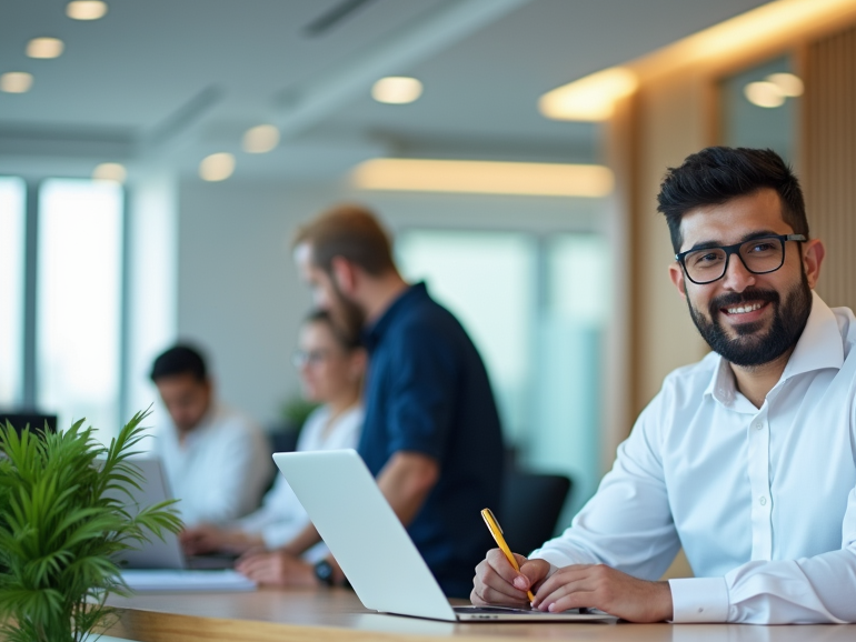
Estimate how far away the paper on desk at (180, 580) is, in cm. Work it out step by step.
Edges: (123, 580), (250, 580)
Real size ≈ 26.9 cm
Apparent size = 250 - 123 = 127 px
Focal length ≈ 1320 px
Distance = focal length · real size / apparent size = 1320 · 26.9 / 127 = 279.6 cm
